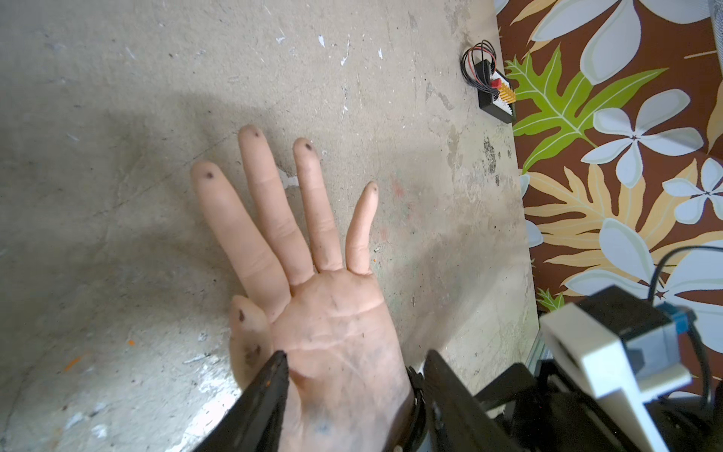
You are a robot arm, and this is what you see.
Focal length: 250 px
Q: What's the z-distance of the palm located at (x=331, y=333) from the camera? A rough figure will do.
A: 13 cm
Q: Which of the two, the spot at pixel (x=502, y=154) or the spot at pixel (x=189, y=91), is further from the camera?
A: The spot at pixel (x=502, y=154)
Q: How much deeper does the spot at pixel (x=518, y=338) sit in the image than the spot at pixel (x=449, y=245)? A rough figure will do.
A: 16 cm
Q: which one closer to camera, the spot at pixel (x=90, y=377) or the spot at pixel (x=345, y=58)?
A: The spot at pixel (x=90, y=377)
Q: Please report the distance between the lens and the spot at pixel (x=340, y=296). A rough figure will do.
A: 14 cm
